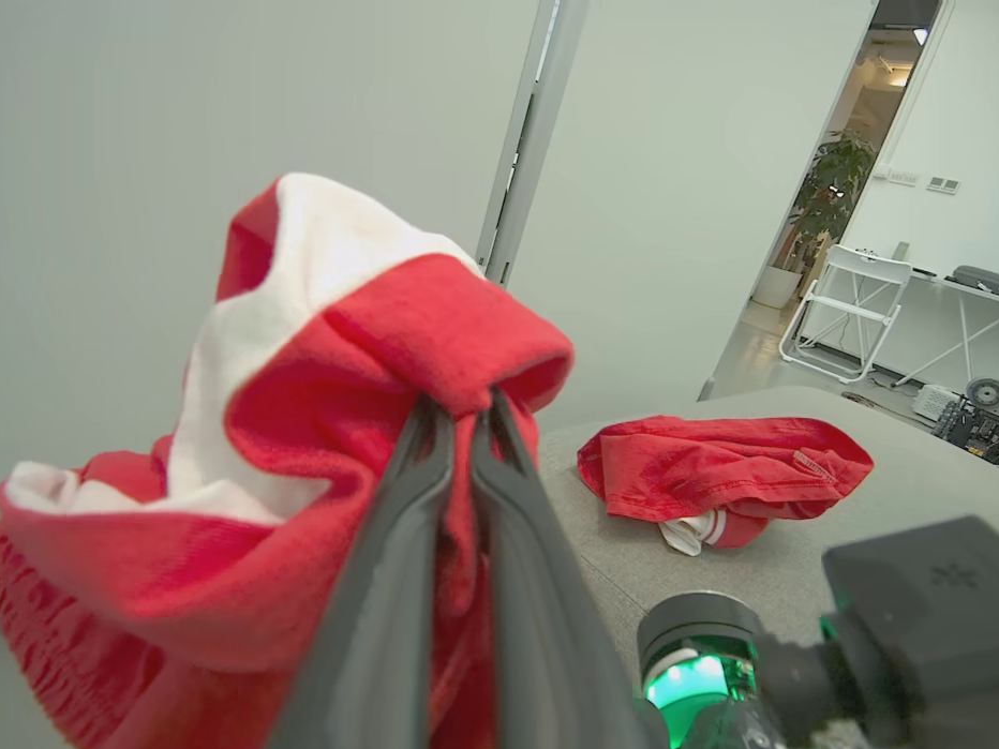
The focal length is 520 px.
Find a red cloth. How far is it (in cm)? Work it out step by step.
Location: (770, 469)
Opposite edges: (724, 546), (726, 419)
Size in the image = √((726 − 724)² + (546 − 419)²) = 127 px
Actual size ≈ 11.6 cm
Distance = focal length × actual size ÷ size in the image = 520 × 11.6 ÷ 127 = 47.5 cm
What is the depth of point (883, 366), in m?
3.191
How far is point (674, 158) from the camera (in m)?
0.957
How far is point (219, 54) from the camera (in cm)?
46.3
